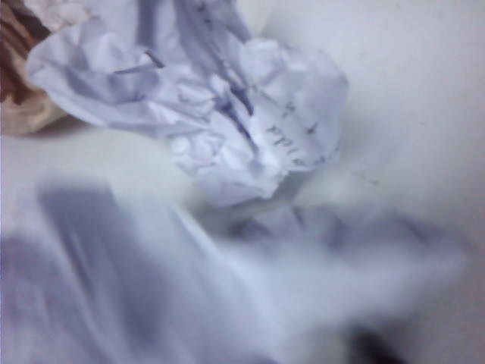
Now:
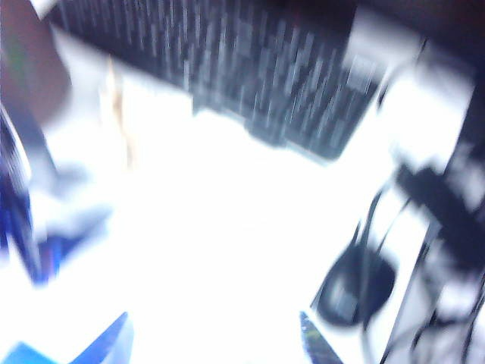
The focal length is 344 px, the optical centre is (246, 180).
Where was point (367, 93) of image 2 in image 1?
out of view
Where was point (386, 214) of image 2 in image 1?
out of view
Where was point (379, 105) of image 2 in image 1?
out of view
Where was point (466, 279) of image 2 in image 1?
out of view
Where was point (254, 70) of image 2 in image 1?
out of view
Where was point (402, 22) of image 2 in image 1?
out of view
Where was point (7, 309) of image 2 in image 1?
out of view
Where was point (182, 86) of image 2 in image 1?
out of view
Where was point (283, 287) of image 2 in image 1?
out of view
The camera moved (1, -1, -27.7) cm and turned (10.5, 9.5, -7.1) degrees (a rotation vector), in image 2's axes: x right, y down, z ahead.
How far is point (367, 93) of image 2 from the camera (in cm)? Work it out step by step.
In image 1: out of view, so can't triangulate
Depth ≈ 41.9 cm
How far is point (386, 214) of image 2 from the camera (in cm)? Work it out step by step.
In image 1: out of view, so can't triangulate
Depth ≈ 39.6 cm
